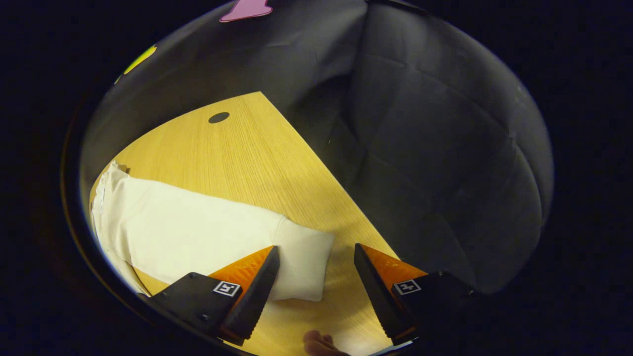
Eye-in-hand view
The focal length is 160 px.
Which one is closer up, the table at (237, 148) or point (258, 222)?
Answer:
point (258, 222)
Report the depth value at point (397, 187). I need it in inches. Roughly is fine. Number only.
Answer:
22
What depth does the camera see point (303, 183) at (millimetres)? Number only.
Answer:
213
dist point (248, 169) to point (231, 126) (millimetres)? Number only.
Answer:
160
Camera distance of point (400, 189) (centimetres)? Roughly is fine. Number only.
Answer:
54
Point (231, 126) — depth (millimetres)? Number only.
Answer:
286
